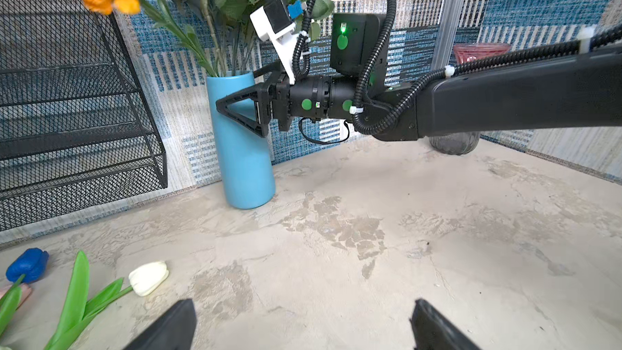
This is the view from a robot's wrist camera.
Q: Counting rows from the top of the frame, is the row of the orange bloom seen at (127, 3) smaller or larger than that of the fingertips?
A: Smaller
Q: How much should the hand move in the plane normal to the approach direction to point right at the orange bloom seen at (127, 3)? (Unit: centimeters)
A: Left: 16.5 cm; up: 13.1 cm
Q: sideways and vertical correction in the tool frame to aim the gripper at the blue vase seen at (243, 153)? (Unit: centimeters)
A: Left: 8.9 cm; down: 4.6 cm
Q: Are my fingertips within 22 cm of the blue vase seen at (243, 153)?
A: No
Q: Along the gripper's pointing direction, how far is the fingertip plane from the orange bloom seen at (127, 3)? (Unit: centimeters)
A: Approx. 21.2 cm
